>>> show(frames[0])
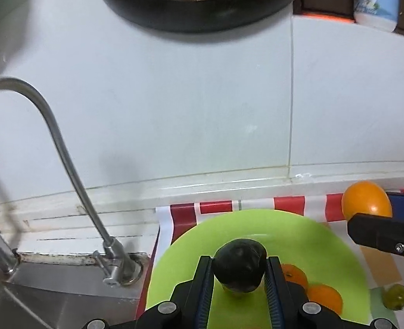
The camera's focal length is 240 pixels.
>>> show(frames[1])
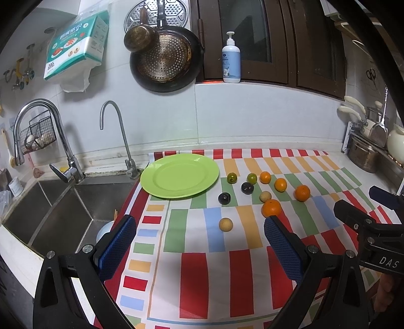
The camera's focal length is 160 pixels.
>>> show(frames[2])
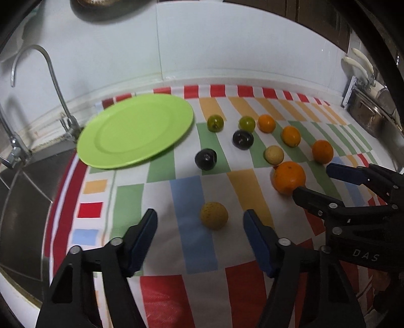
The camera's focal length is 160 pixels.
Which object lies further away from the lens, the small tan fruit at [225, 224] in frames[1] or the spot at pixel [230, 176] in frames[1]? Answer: The spot at pixel [230, 176] in frames[1]
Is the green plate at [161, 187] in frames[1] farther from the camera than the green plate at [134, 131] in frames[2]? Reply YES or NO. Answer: YES
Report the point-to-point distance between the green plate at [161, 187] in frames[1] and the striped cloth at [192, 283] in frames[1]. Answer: ~0.253 metres
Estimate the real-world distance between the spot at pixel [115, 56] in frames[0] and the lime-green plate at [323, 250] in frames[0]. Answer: ~0.310 metres
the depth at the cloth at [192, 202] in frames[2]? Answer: ~0.165 metres
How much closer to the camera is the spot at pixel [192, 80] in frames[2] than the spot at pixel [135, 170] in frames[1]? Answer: 0.150 metres
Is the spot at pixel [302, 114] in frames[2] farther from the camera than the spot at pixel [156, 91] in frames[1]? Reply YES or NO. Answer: NO
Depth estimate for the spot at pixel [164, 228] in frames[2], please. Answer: ~0.146 metres
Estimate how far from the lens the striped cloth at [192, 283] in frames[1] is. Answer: ~0.189 metres
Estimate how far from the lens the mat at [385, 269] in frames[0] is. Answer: ~0.191 metres
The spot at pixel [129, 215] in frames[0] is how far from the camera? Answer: ~0.324 metres
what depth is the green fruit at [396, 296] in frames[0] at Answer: ~0.142 metres
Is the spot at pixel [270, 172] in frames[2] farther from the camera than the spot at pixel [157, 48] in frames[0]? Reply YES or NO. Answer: NO
